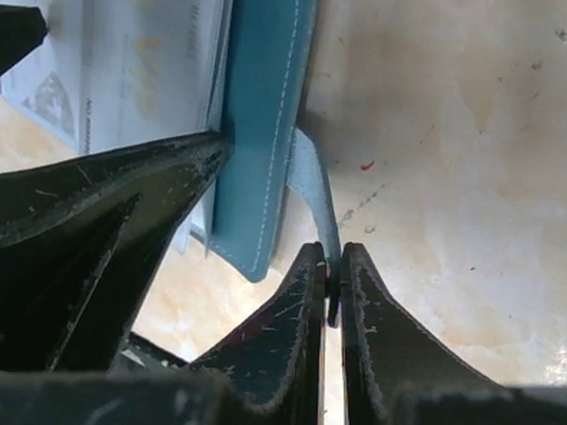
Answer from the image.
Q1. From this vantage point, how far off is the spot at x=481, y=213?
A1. Around 15.6 cm.

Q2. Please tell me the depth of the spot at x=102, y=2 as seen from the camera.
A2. The spot at x=102, y=2 sits about 19.7 cm away.

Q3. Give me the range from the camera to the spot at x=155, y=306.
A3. It's 27.4 cm away.

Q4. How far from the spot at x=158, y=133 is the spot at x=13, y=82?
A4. It comes to 8.4 cm.

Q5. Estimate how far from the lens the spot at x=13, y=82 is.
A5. Somewhere near 25.0 cm.

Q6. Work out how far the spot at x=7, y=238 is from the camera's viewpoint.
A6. 11.8 cm or so.

